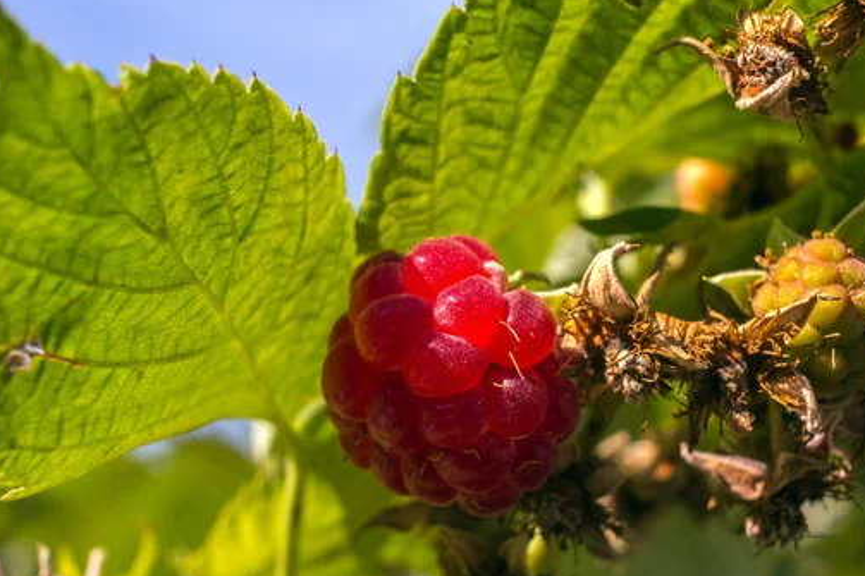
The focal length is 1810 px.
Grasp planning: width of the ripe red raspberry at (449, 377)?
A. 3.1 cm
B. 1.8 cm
B
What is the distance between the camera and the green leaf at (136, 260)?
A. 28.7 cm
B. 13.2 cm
B
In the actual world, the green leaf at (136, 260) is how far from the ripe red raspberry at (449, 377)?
2.4 cm
